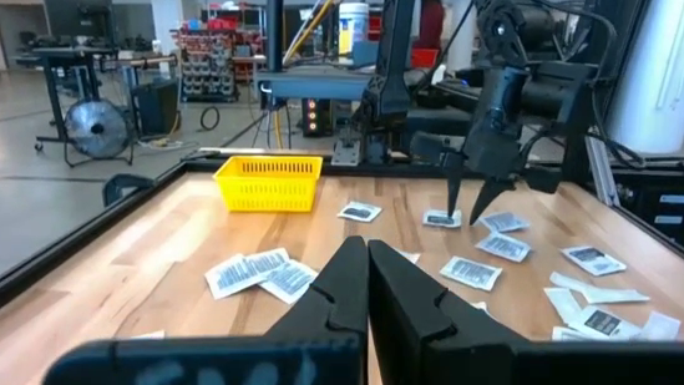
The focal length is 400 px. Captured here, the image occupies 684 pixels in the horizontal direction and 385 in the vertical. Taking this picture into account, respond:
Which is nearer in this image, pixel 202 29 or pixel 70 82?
pixel 70 82

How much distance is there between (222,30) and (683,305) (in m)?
4.03

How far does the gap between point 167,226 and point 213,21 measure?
373.5cm

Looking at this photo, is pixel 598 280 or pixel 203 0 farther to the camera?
pixel 203 0

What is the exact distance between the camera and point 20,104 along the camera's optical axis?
12.643 feet

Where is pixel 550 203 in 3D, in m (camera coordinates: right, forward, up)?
(0.310, 0.606, -0.017)

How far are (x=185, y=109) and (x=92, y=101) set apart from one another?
1.19 metres

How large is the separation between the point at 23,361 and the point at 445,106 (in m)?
0.95

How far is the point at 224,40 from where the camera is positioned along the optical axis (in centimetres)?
380.7

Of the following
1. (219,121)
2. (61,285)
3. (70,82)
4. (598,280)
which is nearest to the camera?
(61,285)

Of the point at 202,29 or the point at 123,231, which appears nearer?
the point at 123,231

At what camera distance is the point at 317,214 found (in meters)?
0.56

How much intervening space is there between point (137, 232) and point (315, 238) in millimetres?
228

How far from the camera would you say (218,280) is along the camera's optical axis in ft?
1.36

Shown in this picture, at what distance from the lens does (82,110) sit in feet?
9.02

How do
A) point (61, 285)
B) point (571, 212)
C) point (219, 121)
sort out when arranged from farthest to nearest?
point (219, 121), point (571, 212), point (61, 285)

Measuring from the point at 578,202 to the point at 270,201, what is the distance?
45.9 centimetres

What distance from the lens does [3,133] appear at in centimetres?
318.8

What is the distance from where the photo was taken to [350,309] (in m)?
0.07

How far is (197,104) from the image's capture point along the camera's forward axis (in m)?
4.00

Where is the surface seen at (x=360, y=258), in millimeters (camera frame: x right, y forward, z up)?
(4, 91, -15)

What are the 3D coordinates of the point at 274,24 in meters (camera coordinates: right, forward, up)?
(-0.167, 0.985, 0.416)

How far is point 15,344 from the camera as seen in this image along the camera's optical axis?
32.7 centimetres
